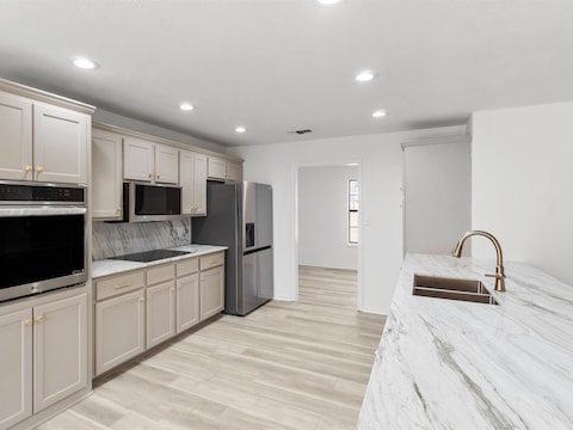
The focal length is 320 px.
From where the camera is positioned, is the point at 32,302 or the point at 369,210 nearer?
the point at 32,302

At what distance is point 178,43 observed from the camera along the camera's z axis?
1.87m

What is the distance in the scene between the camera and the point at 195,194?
3986mm

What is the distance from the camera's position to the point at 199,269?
3759 mm

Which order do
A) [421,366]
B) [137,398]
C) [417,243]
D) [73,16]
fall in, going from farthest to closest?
[417,243]
[137,398]
[73,16]
[421,366]

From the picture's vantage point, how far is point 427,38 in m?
1.95

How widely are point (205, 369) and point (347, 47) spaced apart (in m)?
2.76

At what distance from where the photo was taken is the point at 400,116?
12.0 ft

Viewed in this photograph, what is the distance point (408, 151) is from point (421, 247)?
111 centimetres

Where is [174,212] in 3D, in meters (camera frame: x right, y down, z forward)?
(-1.29, -0.03, 3.63)

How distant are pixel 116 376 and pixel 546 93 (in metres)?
4.43

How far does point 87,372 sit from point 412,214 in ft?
11.4

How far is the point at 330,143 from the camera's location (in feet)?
15.7

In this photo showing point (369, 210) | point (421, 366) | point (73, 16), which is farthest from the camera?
point (369, 210)

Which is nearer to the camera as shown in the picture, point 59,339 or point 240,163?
point 59,339

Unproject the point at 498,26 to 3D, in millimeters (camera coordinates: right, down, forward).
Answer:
(1119, -1004, 1849)

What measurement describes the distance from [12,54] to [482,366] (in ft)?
9.38

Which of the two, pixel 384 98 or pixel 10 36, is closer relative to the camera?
pixel 10 36

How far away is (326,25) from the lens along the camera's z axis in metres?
1.75

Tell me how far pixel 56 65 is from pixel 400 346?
2602mm

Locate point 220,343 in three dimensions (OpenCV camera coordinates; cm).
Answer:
(-72, 137, 341)

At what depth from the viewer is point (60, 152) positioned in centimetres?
210

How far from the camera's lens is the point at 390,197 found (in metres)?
4.47
